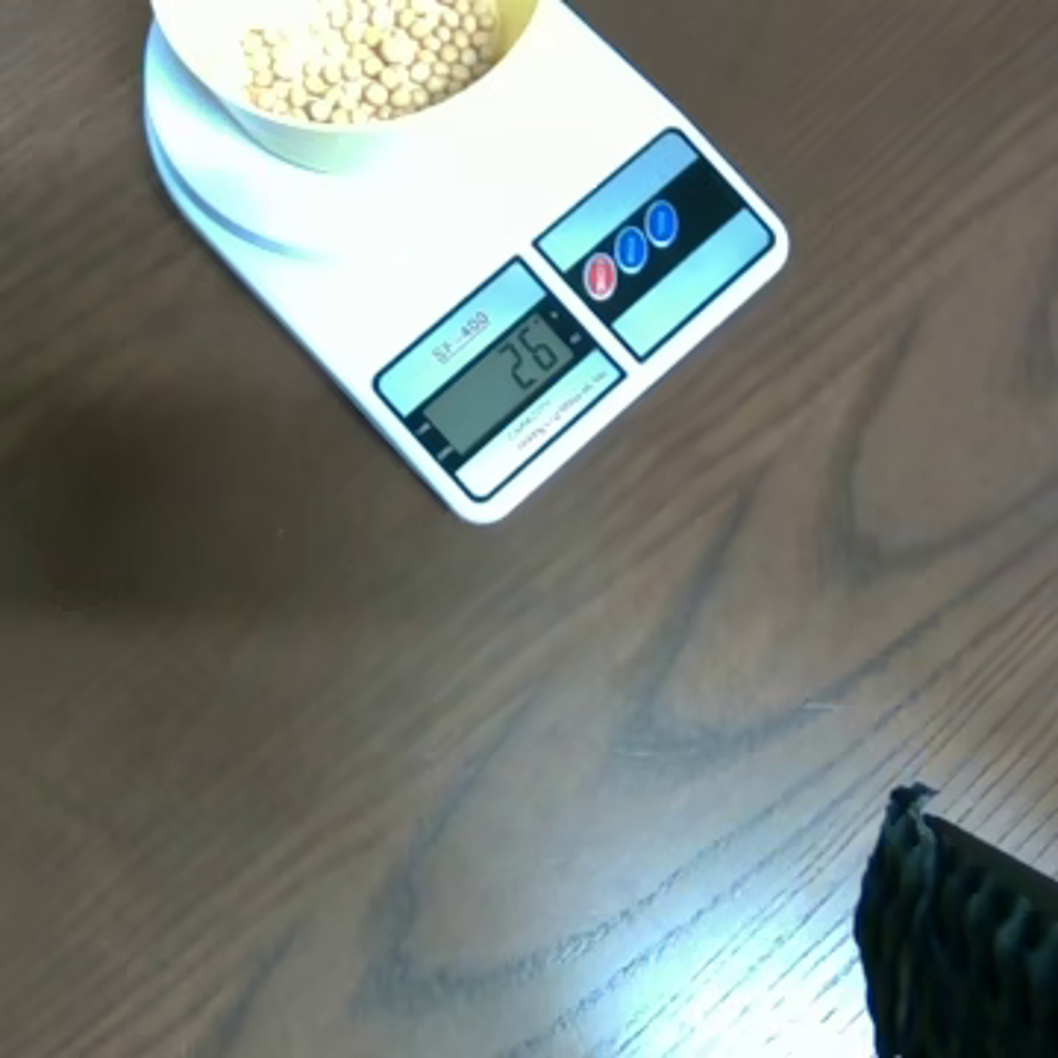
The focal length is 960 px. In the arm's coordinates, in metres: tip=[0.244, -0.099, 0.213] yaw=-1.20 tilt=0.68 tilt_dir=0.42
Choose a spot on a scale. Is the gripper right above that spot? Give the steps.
Scale: at (504, 274)
Going straight down, the gripper lands at: (437, 784)
Gap right in the picture ≈ 0.022 m
Gap up in the picture ≈ 0.166 m
Picture right, in the arm's axes = (cos(yaw), sin(yaw)) = (cos(-1.20), sin(-1.20)) = (0.362, -0.932)
Picture up, in the arm's axes = (-sin(yaw), cos(yaw)) = (0.932, 0.362)
Move = gap right × picture right + gap up × picture up = 0.022 × (0.362, -0.932) + 0.166 × (0.932, 0.362) = (0.163, 0.040) m
New position = tip + move = (0.244, -0.099) + (0.163, 0.040) = (0.407, -0.059) m
Distance to move = √(0.163² + 0.040²) = 0.168 m
Lined up (within 0.02 m)? 0.168 ≥ 0.02, so no
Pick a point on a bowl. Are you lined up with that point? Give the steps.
Bowl: at (321, 142)
Going straight down, the gripper lands at: (437, 784)
Gap right in the picture ≈ -0.033 m
Gap up in the picture ≈ 0.185 m
Picture right, in the arm's axes = (cos(yaw), sin(yaw)) = (cos(-1.20), sin(-1.20)) = (0.362, -0.932)
Picture up, in the arm's axes = (-sin(yaw), cos(yaw)) = (0.932, 0.362)
Move = gap right × picture right + gap up × picture up = -0.033 × (0.362, -0.932) + 0.185 × (0.932, 0.362) = (0.160, 0.098) m
New position = tip + move = (0.244, -0.099) + (0.160, 0.098) = (0.404, -0.001) m
Distance to move = √(0.160² + 0.098²) = 0.188 m
Lined up (within 0.02 m)? 0.188 ≥ 0.02, so no
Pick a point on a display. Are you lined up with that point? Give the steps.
Display: at (530, 357)
Going straight down, the gripper lands at: (437, 784)
Gap right in the picture ≈ 0.031 m
Gap up in the picture ≈ 0.139 m
Picture right, in the arm's axes = (cos(yaw), sin(yaw)) = (cos(-1.20), sin(-1.20)) = (0.362, -0.932)
Picture up, in the arm's axes = (-sin(yaw), cos(yaw)) = (0.932, 0.362)
Move = gap right × picture right + gap up × picture up = 0.031 × (0.362, -0.932) + 0.139 × (0.932, 0.362) = (0.141, 0.021) m
New position = tip + move = (0.244, -0.099) + (0.141, 0.021) = (0.385, -0.078) m
Distance to move = √(0.141² + 0.021²) = 0.143 m
Lined up (within 0.02 m)? 0.143 ≥ 0.02, so no
